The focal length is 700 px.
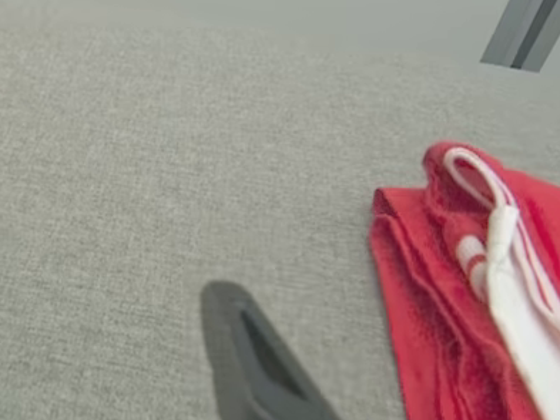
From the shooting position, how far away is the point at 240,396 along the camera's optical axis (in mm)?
84

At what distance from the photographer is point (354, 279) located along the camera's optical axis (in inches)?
9.31

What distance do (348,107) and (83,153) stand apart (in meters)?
0.131

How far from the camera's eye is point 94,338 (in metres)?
0.190

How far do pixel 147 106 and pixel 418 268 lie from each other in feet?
0.450

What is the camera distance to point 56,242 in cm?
21.6

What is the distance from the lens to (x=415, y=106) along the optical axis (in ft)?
1.162

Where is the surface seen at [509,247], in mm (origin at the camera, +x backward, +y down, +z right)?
(-213, 11, 60)

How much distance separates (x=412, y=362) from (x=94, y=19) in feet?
0.865

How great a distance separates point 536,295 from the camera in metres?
0.203

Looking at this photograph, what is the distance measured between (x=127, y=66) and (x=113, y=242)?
13.7 centimetres

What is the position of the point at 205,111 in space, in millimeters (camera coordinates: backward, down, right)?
(-307, -42, -32)

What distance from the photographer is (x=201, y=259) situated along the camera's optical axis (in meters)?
0.226

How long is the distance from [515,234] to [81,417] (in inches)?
5.10

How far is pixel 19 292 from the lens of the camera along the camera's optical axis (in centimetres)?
19.6

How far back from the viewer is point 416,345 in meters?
0.211

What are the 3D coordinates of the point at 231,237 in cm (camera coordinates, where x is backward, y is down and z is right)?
(-23.9, 0.9, -1.7)
